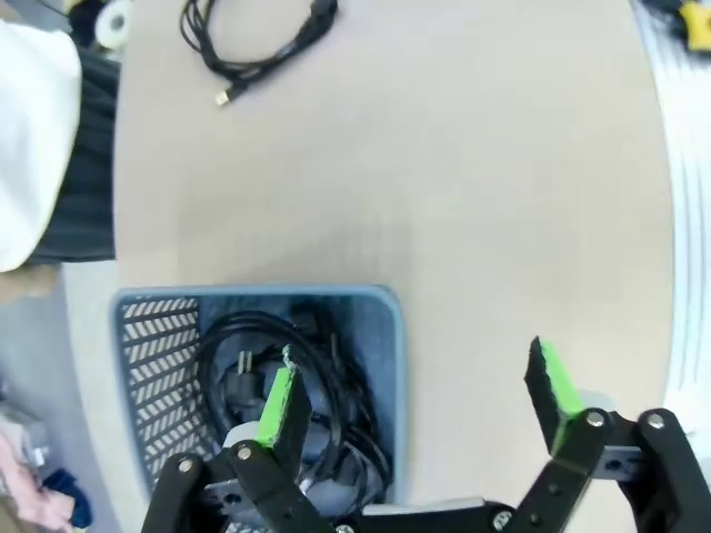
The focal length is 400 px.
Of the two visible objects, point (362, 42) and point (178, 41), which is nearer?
point (362, 42)

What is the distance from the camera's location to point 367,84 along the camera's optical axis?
350mm

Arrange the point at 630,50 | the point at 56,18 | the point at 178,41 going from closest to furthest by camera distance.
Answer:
the point at 630,50 < the point at 178,41 < the point at 56,18

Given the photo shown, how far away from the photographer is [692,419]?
0.317 metres

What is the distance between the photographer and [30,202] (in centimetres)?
35.4

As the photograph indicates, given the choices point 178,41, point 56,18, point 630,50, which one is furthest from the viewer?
point 56,18

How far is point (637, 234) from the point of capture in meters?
0.320

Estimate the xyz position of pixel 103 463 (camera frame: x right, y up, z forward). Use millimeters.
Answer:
(-1287, -969, 1601)

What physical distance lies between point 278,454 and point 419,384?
0.276m

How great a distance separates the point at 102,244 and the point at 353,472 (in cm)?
49.2

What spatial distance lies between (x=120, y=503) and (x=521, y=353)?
2201 mm

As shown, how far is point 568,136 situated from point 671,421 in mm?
319

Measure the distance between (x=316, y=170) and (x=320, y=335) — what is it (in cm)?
15.1

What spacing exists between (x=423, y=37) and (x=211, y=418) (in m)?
0.426

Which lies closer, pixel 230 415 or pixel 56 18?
pixel 230 415

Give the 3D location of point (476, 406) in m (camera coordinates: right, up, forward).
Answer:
(0.112, -0.126, 0.355)

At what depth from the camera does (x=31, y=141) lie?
0.322 metres

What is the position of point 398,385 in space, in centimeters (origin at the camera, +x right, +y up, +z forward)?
(2.5, -6.8, 23.6)

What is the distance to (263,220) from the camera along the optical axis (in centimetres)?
37.5

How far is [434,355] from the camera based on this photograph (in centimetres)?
35.8

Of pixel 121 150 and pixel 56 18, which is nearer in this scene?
pixel 121 150

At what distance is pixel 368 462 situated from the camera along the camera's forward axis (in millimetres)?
331

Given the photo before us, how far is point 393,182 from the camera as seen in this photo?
354 millimetres
